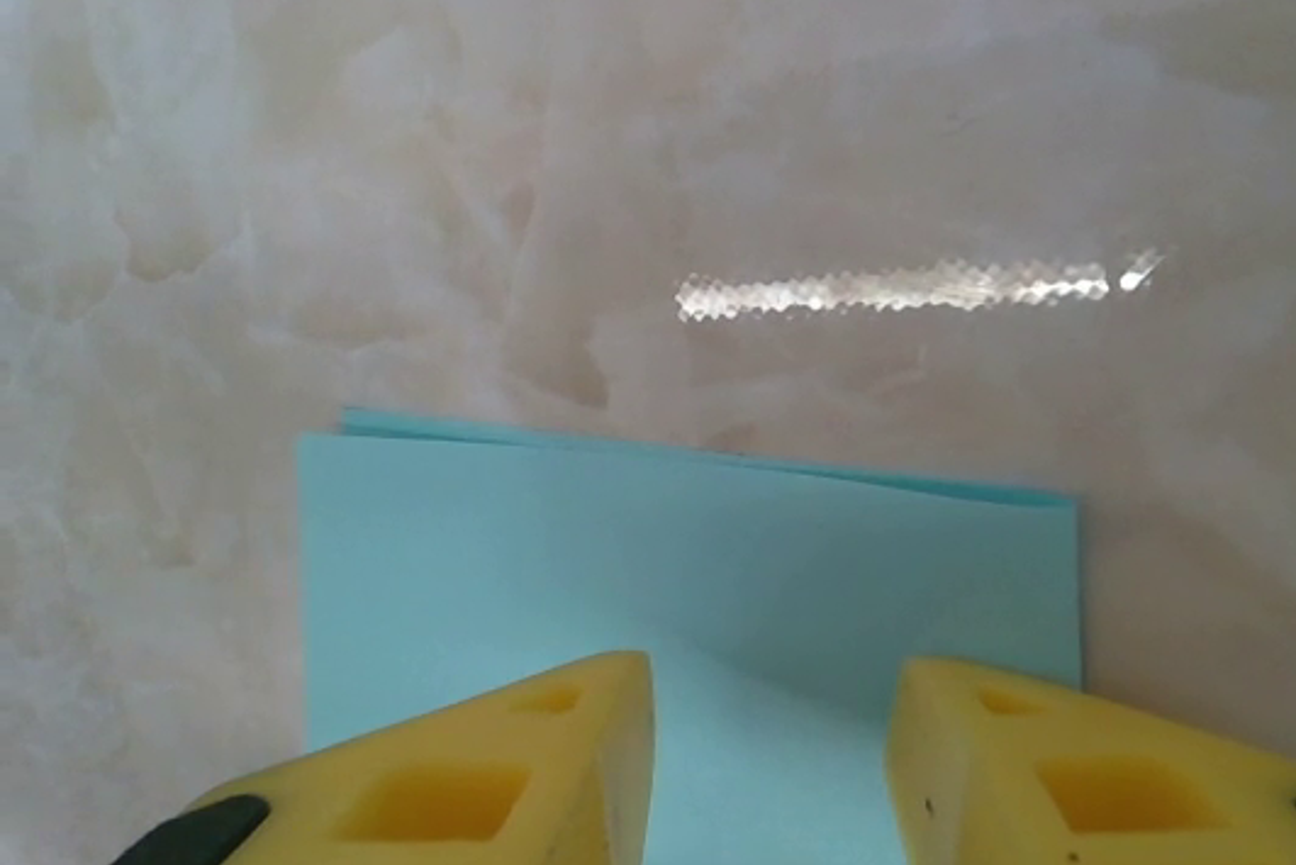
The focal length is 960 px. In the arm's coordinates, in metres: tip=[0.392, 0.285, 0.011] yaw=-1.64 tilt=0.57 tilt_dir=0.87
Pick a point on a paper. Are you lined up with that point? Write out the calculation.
Paper: pixel (495, 556)
Going straight down, the gripper lands at: (802, 680)
Error right in the picture ≈ -0.040 m
Error up in the picture ≈ 0.006 m
Picture right, in the arm's axes = (cos(yaw), sin(yaw)) = (cos(-1.64), sin(-1.64)) = (-0.069, -0.998)
Picture up, in the arm's axes = (-sin(yaw), cos(yaw)) = (0.998, -0.069)
Move = error right × picture right + error up × picture up = -0.040 × (-0.069, -0.998) + 0.006 × (0.998, -0.069) = (0.009, 0.040) m
Target = tip + move = (0.392, 0.285) + (0.009, 0.040) = (0.401, 0.325) m
Distance to move = √(0.009² + 0.040²) = 0.041 m
Lined up (within 0.02 m)? 0.041 ≥ 0.02, so no
